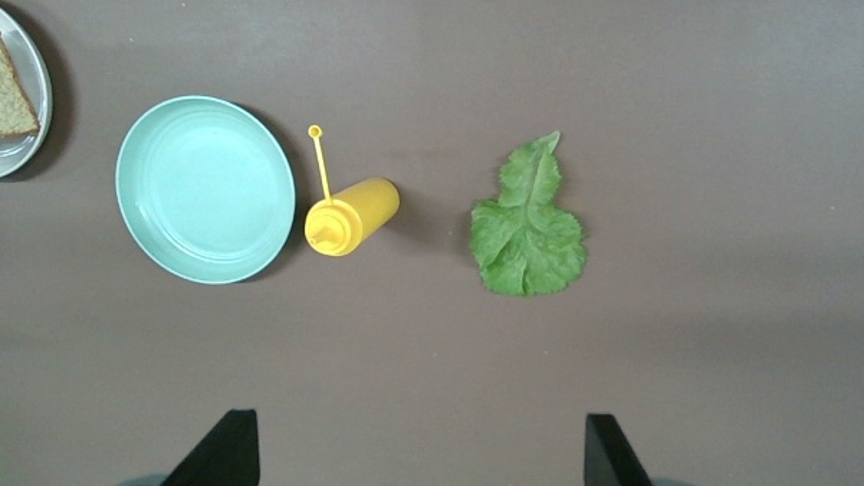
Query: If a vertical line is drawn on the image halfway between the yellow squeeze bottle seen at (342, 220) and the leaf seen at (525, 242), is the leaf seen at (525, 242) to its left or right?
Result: Right.
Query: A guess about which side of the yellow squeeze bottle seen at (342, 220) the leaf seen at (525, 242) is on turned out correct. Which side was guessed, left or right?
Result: Right.
